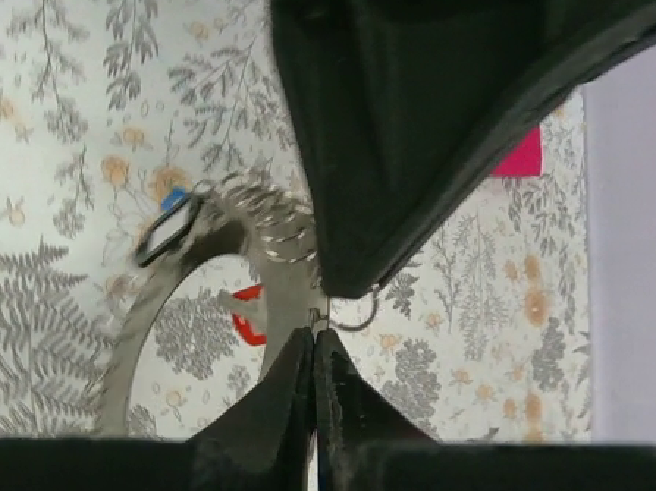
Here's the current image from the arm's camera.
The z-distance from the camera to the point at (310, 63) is 14.3 centimeters.
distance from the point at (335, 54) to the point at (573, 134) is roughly 65.3 centimeters
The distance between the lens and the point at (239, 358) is 39.2 centimeters.
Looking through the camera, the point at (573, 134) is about 71.5 centimeters away.
